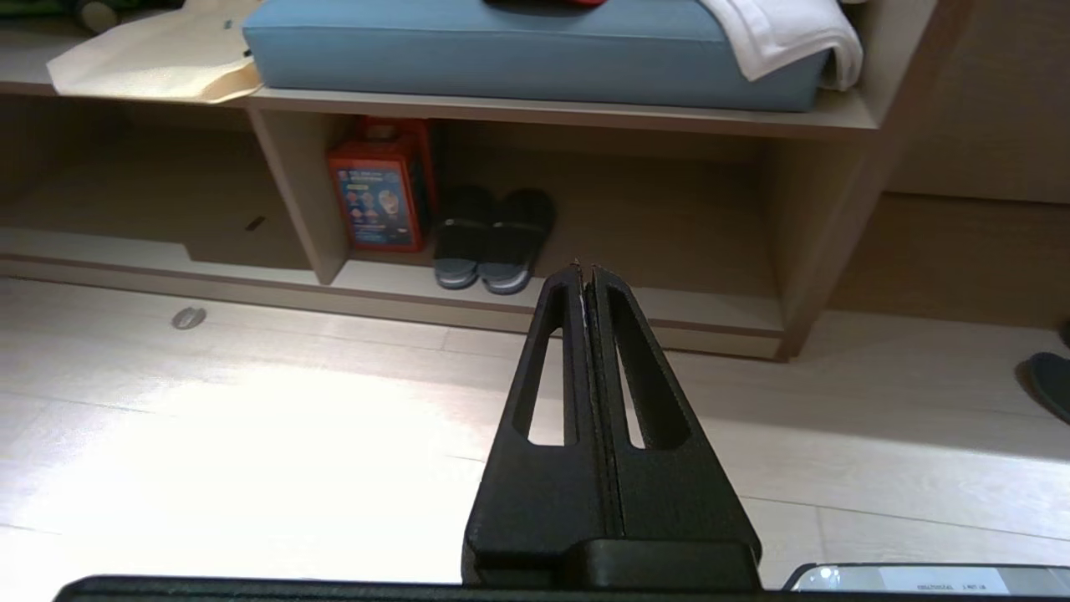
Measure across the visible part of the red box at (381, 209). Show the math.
True span ≈ 19.7 cm
Edge pixels: (371, 140), (388, 249)
Span in the image = √((388 − 371)² + (249 − 140)²) = 110 px
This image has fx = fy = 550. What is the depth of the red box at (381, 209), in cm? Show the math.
Distance from the camera = focal length × true span ÷ span in the image = 550 × 19.7 ÷ 110 = 98.5 cm
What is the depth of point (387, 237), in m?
1.00
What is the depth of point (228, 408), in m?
0.89
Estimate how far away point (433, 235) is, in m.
1.04
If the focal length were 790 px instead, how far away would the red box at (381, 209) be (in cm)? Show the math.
Distance from the camera = focal length × true span ÷ span in the image = 790 × 19.7 ÷ 110 = 141.5 cm
